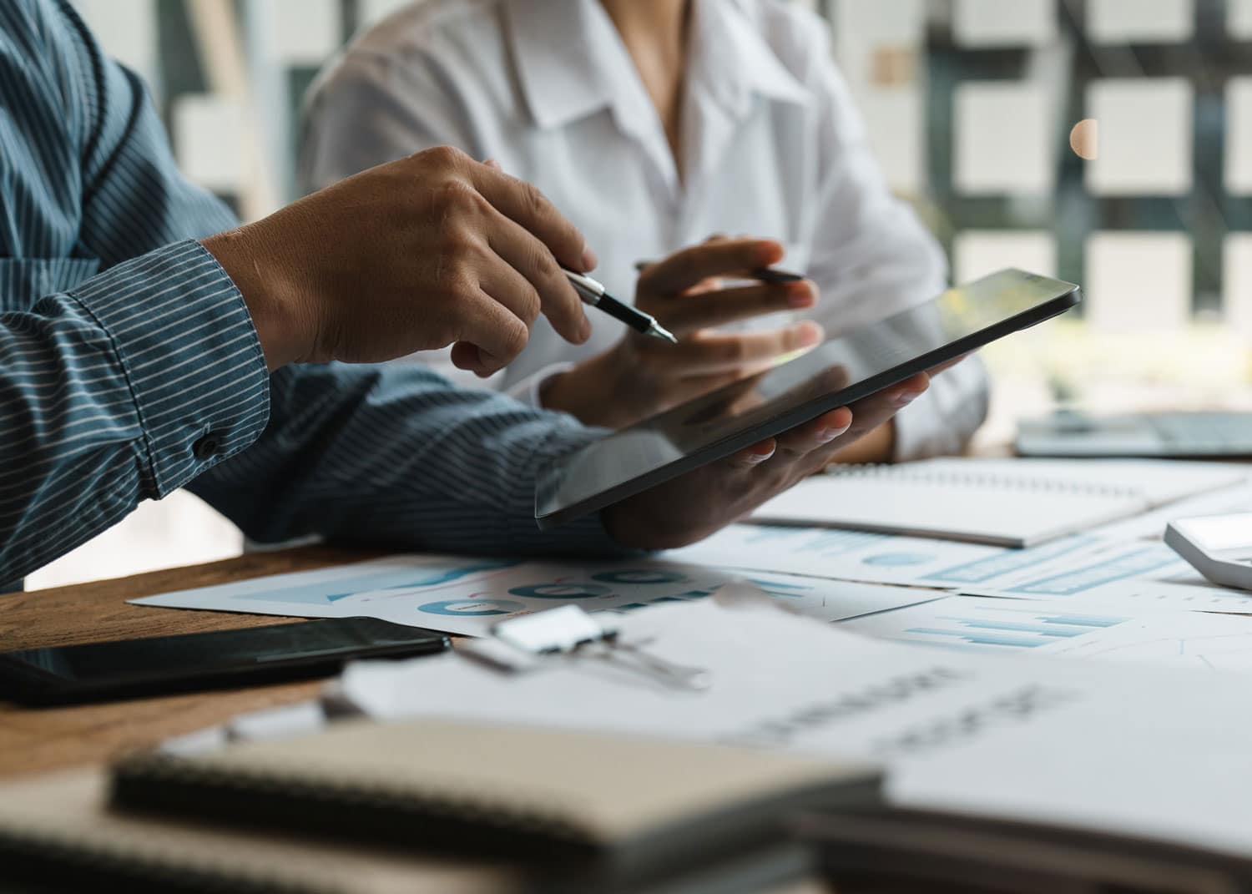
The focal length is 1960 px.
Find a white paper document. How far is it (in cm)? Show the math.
Pixel: (518, 593)
Opposite edges: (137, 598), (931, 593)
Size in pixels = sqrt((931 - 137)^2 + (598 - 593)^2) = 794 px
Physical size ≈ 30.5 cm
Depth = focal length * physical size / size in pixels = 1960 * 30.5 / 794 = 75.3 cm
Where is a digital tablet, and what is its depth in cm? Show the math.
Pixel: (794, 393)
Opposite edges: (535, 502), (1072, 285)
Size in pixels = sqrt((1072 - 535)^2 + (502 - 285)^2) = 579 px
Physical size ≈ 22.3 cm
Depth = focal length * physical size / size in pixels = 1960 * 22.3 / 579 = 75.5 cm
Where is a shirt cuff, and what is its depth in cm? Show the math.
Pixel: (182, 358)
Opposite edges: (149, 253), (214, 463)
Size in pixels = sqrt((214 - 149)^2 + (463 - 253)^2) = 220 px
Physical size ≈ 7.8 cm
Depth = focal length * physical size / size in pixels = 1960 * 7.8 / 220 = 69.5 cm
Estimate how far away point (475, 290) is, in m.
0.738
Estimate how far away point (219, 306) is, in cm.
69.7
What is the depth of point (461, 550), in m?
0.850
